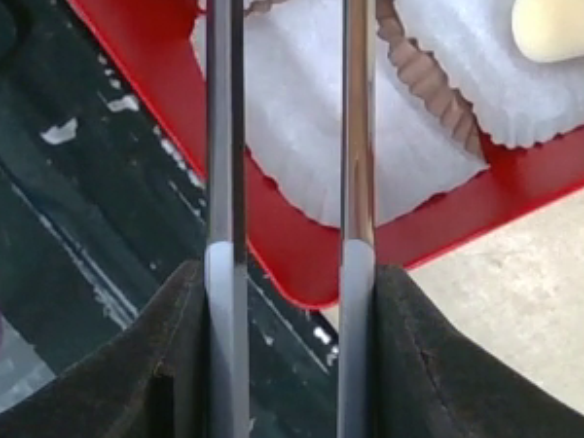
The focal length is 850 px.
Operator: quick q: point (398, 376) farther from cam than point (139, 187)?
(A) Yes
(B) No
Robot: B
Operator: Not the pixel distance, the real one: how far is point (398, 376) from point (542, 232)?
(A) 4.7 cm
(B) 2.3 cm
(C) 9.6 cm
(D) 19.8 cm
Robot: D
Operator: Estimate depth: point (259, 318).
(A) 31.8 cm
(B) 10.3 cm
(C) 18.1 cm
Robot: A
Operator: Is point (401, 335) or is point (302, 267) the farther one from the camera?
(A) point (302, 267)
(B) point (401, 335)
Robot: A
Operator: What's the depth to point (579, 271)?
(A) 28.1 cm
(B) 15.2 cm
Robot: A
